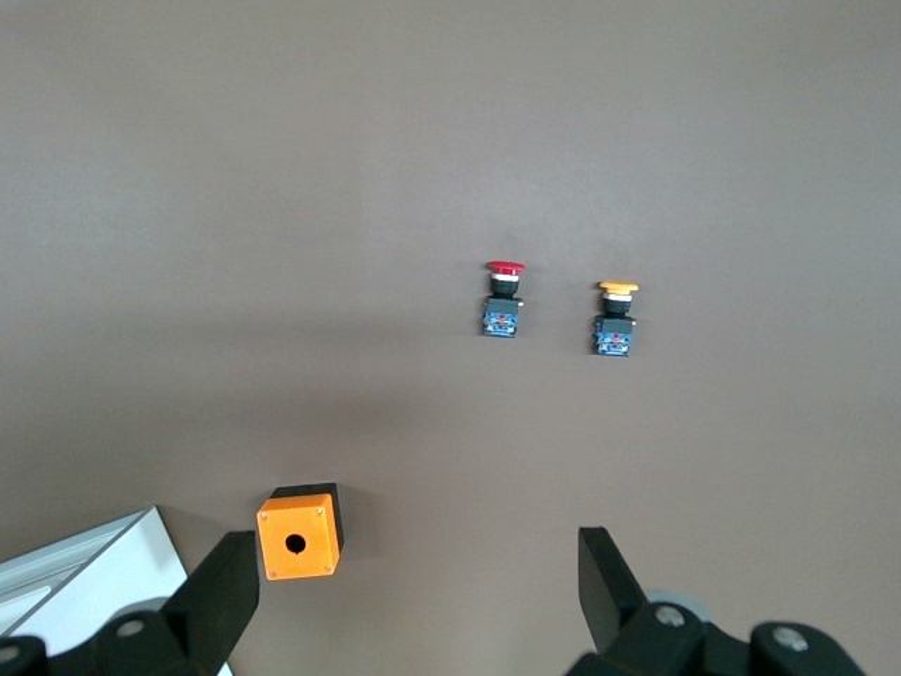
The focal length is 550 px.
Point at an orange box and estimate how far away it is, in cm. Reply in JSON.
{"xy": [299, 521], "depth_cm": 56.4}
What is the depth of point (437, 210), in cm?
57.6
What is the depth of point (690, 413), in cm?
60.9
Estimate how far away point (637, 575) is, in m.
0.639
